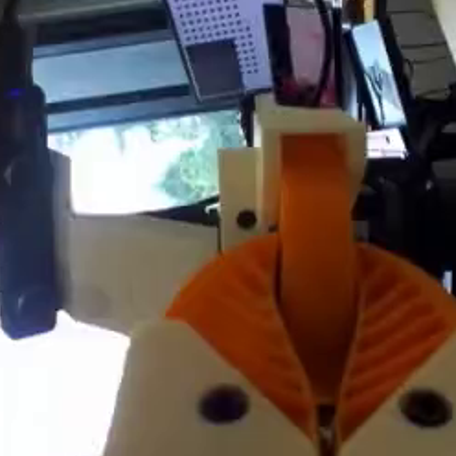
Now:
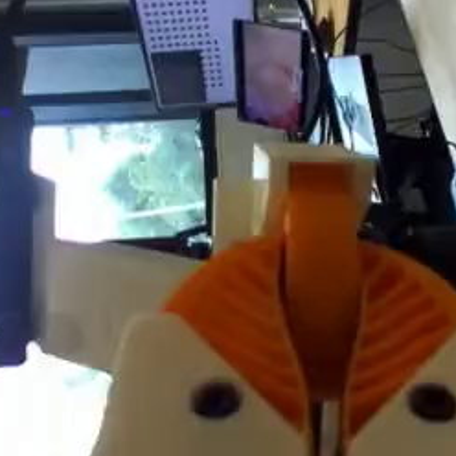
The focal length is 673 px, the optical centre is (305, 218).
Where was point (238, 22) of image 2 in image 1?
[267, 7]
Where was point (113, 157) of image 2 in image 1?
[164, 155]
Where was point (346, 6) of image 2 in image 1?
out of view
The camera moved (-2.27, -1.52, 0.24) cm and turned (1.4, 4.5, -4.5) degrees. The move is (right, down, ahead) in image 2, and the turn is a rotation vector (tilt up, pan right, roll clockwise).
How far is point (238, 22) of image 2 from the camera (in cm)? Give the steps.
Same point in image 1: (267, 7)
Lens distortion: small
Corrected for the turn = (267, 7) rotated by (-1.4, -4.5, 4.5) degrees = (230, 19)
Parallax in x = 230 - 238 = -8 px, too small to triangulate
Depth: about 258.0 cm
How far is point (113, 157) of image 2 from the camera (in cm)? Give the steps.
Same point in image 1: (164, 155)
Lens distortion: small
Corrected for the turn = (164, 155) rotated by (-1.4, -4.5, 4.5) degrees = (113, 157)
Parallax in x = 113 - 113 = 0 px, too small to triangulate
Depth: about 449.6 cm
